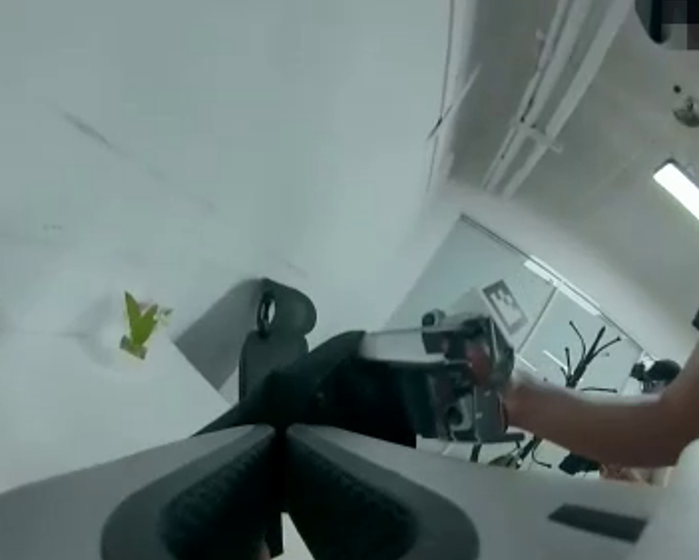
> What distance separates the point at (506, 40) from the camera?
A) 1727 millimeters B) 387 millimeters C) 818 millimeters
A
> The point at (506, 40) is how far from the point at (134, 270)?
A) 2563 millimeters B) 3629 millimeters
A
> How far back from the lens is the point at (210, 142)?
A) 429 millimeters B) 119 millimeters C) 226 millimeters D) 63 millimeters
A
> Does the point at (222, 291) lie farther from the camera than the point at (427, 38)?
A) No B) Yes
A
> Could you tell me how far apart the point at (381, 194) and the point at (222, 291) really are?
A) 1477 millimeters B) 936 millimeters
B
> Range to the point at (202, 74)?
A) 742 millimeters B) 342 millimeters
B
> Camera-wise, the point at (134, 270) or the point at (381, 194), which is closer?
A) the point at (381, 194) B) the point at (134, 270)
B
